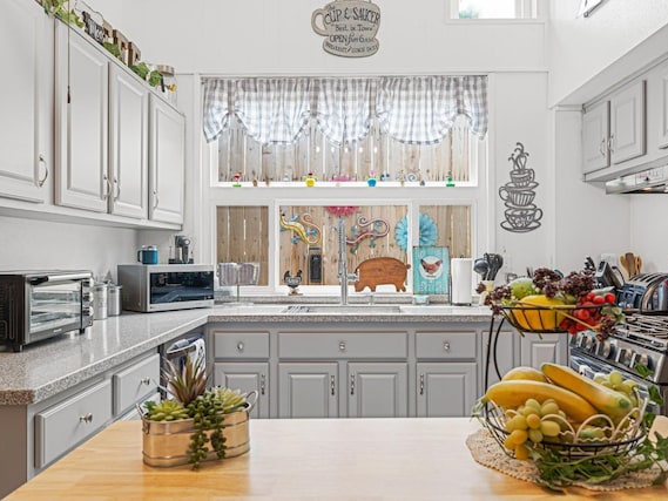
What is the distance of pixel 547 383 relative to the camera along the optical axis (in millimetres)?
1154

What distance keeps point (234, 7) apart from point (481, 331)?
8.65 feet

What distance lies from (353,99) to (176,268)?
64.3 inches

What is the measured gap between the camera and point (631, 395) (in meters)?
1.11

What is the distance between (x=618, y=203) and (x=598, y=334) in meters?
3.17

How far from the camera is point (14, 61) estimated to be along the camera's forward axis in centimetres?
206

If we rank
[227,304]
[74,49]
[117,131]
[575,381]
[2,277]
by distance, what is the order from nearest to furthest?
[575,381] < [2,277] < [74,49] < [117,131] < [227,304]

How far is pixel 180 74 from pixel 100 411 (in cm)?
262

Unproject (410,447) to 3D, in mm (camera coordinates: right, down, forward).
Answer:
(160, 414, 1256)

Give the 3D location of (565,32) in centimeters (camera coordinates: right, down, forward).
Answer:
(142, -134, 364)

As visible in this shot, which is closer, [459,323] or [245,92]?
[459,323]

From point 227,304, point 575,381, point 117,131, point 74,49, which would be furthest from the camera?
point 227,304

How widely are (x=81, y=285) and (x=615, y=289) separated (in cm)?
282

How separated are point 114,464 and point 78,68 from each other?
1.86 metres

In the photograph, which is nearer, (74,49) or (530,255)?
(74,49)

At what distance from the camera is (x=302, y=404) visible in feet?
10.9

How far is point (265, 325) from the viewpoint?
132 inches

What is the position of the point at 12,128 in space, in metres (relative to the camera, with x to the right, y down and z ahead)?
(-1.08, -0.41, 2.05)

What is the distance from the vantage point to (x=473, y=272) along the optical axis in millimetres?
4023

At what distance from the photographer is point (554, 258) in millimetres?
3869

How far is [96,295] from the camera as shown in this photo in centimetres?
310

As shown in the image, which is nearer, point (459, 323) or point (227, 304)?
point (459, 323)

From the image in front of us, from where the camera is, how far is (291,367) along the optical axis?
10.9ft
